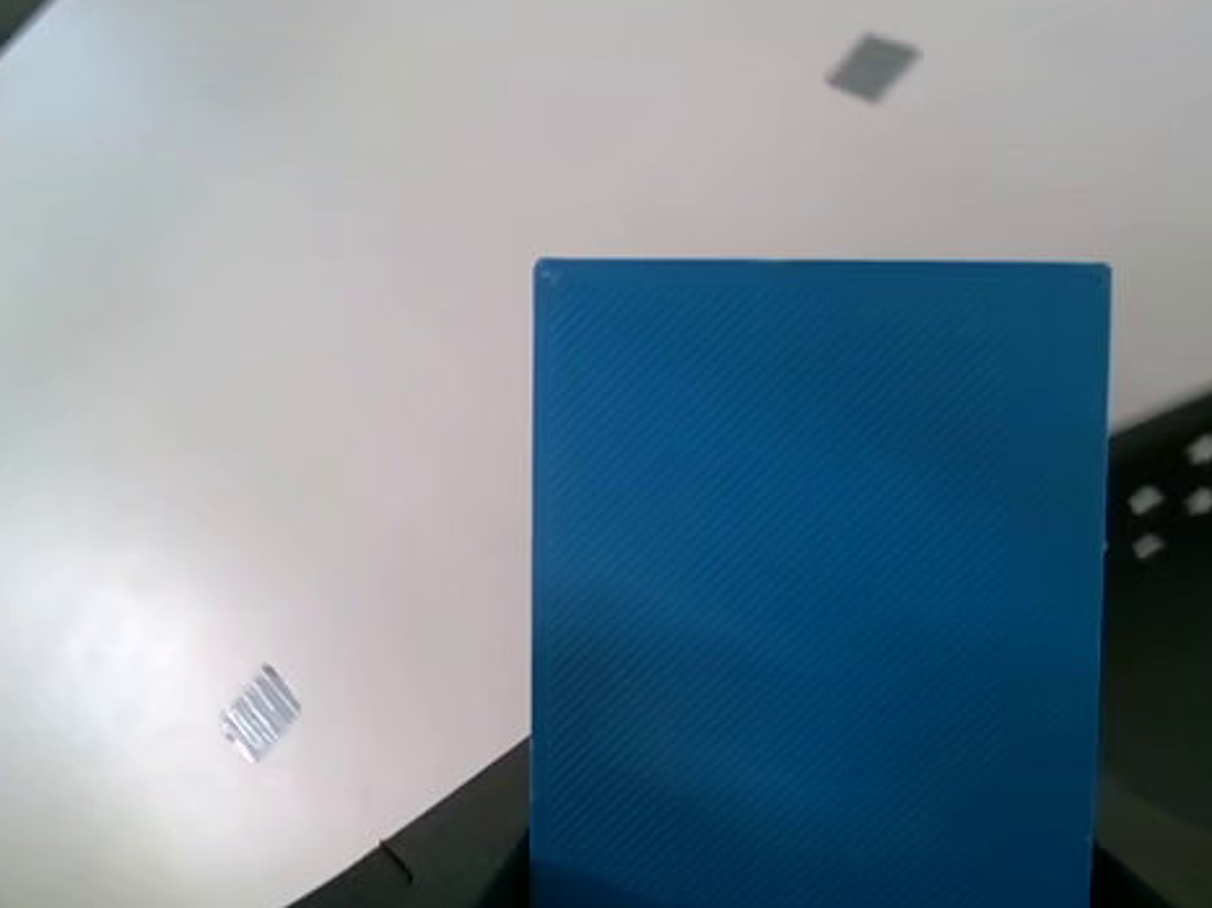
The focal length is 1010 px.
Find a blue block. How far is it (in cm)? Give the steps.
Location: (821, 476)
Endpoints: (533, 730), (1096, 733)
Size in the image = √((1096 - 533)² + (733 - 730)²) = 563 px
Physical size ≈ 4.0 cm
Distance = focal length × physical size / size in the image = 1010 × 4.0 / 563 = 7.2 cm
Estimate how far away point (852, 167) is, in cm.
31.1
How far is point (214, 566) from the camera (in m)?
0.35
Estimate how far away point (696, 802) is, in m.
0.07
